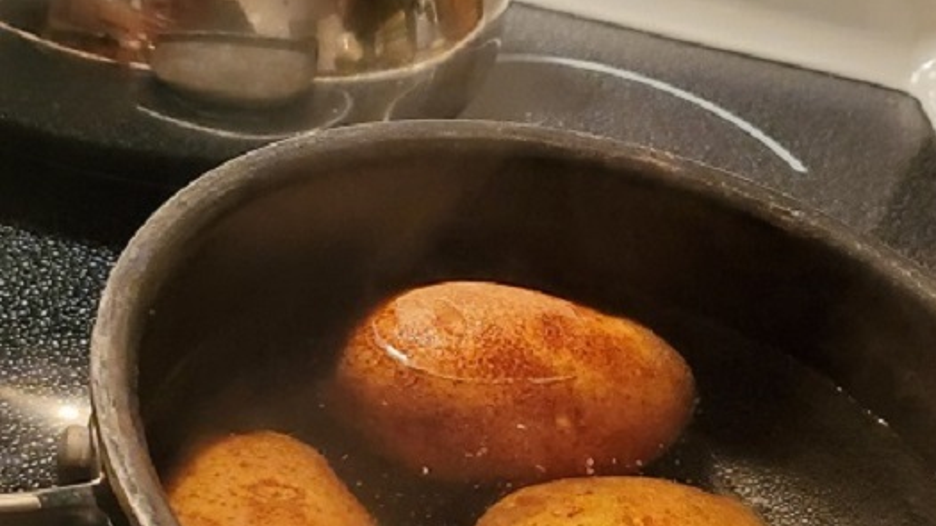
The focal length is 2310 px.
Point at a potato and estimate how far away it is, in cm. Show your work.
Pixel: (510, 386)
Opposite edges: (336, 371), (692, 400)
Apparent size = √((692 − 336)² + (400 − 371)²) = 357 px
Real size ≈ 10.0 cm
Depth = focal length × real size ÷ apparent size = 2310 × 10.0 ÷ 357 = 64.7 cm
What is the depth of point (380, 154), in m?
0.613
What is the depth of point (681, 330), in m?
0.683
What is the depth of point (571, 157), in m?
0.638
